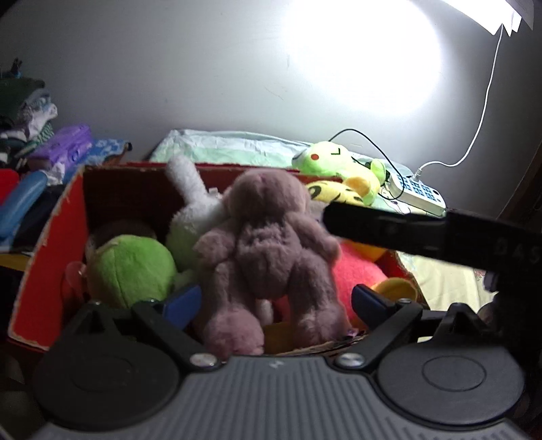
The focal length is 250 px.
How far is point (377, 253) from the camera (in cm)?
20.6
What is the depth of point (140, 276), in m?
0.15
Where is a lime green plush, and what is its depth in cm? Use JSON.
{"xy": [335, 162], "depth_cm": 48.8}
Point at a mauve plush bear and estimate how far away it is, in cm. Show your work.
Position in the image: (268, 244)
Endpoints: (198, 270), (340, 250)
Size in the image = √((340 - 198)² + (270 - 250)²) = 143 px
Actual size ≈ 10.2 cm
Depth = focal length × actual size / size in the image = 250 × 10.2 / 143 = 17.8 cm
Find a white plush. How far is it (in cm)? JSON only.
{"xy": [193, 210], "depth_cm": 20.1}
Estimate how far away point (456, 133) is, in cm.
73.0
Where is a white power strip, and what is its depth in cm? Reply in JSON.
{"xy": [417, 196], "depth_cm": 56.6}
